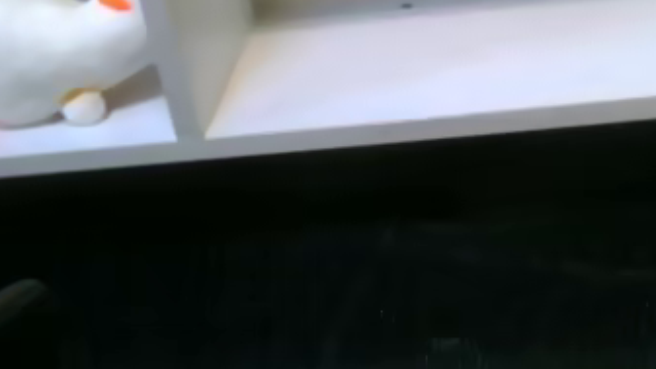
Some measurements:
I need to move sideways to line up with the white duck plush at column 45, row 49, and the move is 16.5 cm to the left.
Depth-wise, along the approach, the white duck plush at column 45, row 49 lies in front of the fingers by 22.2 cm.
